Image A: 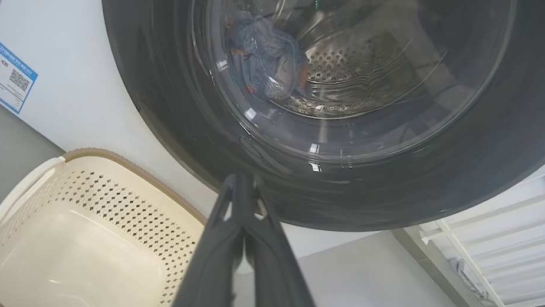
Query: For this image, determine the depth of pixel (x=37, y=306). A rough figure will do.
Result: 36 cm
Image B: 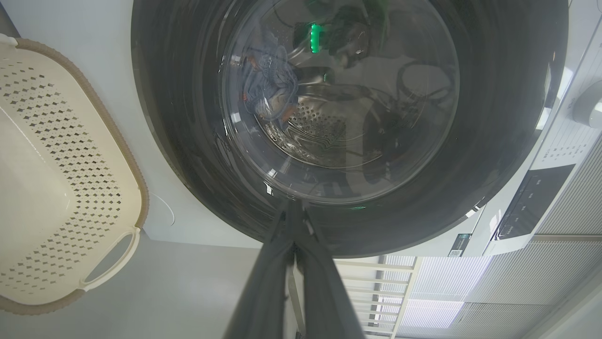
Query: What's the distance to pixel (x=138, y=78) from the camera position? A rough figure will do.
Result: 29 cm
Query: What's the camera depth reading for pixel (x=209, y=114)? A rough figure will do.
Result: 32 cm
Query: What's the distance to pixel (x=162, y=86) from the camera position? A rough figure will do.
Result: 29 cm
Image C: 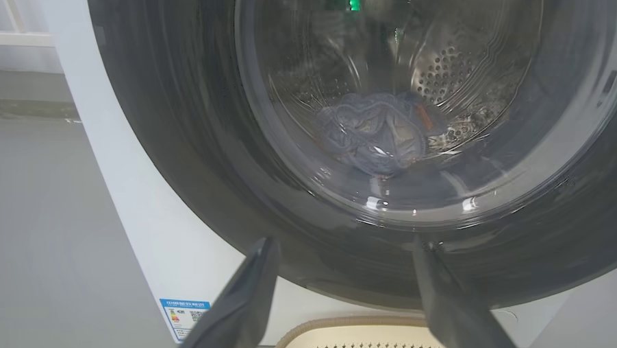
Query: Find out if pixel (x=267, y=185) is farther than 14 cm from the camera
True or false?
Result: true
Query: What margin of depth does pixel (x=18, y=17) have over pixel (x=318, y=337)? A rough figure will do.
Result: 64 cm
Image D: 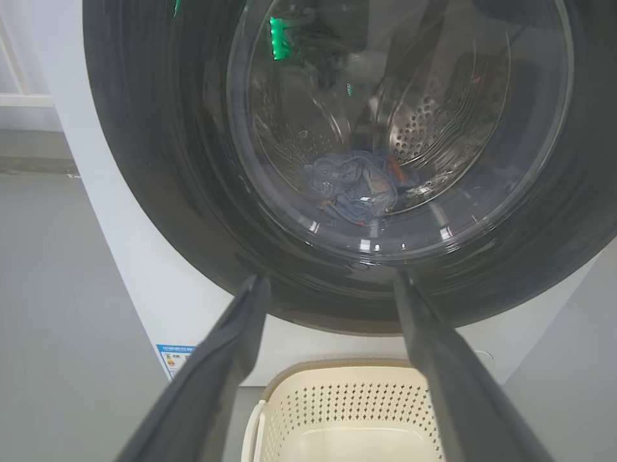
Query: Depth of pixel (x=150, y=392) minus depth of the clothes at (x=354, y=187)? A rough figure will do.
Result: 13 cm
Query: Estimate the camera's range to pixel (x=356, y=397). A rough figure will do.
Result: 48 cm
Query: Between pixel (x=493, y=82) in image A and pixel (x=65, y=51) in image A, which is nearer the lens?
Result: pixel (x=493, y=82) in image A
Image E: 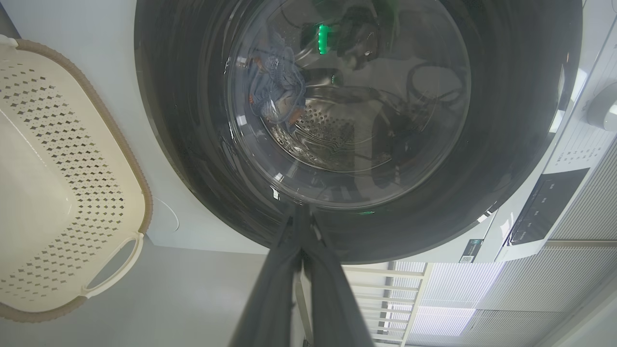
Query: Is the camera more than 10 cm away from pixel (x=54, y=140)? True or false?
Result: true
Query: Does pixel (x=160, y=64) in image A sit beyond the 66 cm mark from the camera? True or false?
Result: false
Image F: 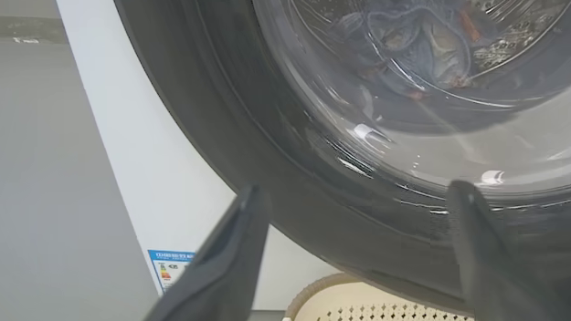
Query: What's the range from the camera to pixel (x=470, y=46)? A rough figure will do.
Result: 41 cm
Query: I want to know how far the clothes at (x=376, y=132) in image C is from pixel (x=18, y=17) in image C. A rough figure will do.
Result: 121 cm
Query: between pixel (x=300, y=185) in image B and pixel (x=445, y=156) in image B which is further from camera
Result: pixel (x=300, y=185) in image B
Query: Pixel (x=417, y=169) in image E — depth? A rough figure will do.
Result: 35 cm
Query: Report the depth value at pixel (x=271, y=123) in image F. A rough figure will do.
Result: 39 cm
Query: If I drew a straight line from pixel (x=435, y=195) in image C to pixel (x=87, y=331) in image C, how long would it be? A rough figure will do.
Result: 60 cm
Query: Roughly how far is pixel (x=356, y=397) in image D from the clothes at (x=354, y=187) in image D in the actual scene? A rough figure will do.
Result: 33 cm
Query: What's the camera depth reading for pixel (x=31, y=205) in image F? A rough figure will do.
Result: 79 cm
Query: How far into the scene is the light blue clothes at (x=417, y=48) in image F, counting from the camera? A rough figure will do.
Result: 43 cm
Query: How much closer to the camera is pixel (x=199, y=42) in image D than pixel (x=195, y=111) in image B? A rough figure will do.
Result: 4 cm
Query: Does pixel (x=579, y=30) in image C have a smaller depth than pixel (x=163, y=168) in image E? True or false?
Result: true
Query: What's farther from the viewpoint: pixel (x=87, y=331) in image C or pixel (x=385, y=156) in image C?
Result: pixel (x=87, y=331) in image C
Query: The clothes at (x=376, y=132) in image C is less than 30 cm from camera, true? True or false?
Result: false
